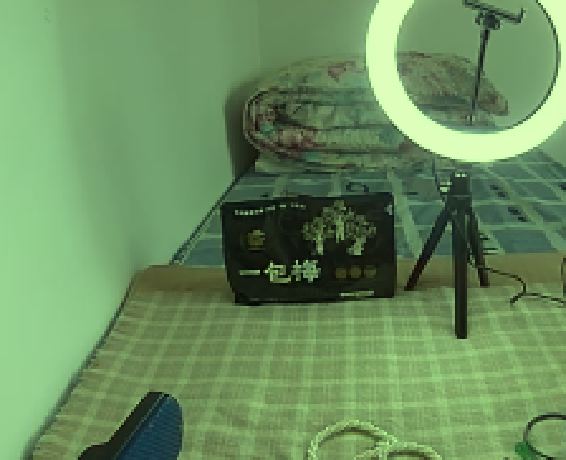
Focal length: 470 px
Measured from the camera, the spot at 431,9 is one hundred fifty-two centimetres away.
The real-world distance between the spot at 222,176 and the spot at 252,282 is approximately sixty-six centimetres.
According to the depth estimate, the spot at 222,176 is one hundred twenty-six centimetres from the camera.
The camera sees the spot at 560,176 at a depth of one hundred seventeen centimetres.
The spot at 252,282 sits sixty-five centimetres from the camera.
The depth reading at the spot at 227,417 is forty-five centimetres.
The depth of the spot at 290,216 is sixty-three centimetres.
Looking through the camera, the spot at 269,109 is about one hundred twenty-five centimetres away.
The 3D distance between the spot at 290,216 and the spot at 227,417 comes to twenty-eight centimetres.
